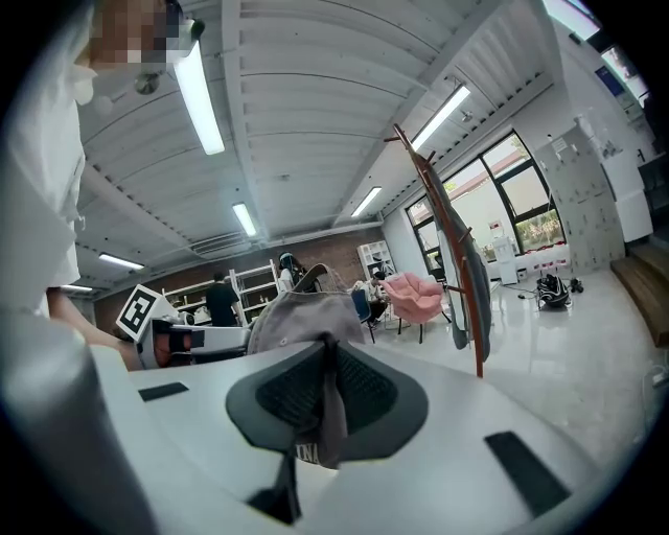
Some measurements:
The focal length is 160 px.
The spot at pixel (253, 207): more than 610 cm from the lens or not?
No.
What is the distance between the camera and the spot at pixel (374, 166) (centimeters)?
244.9 cm.
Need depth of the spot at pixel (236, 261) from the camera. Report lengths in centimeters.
402.6 cm.
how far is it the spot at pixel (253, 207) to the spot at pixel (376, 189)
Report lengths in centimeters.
244.5 cm.
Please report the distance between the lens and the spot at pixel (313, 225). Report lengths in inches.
180.1 in.
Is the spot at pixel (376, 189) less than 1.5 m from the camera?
No.
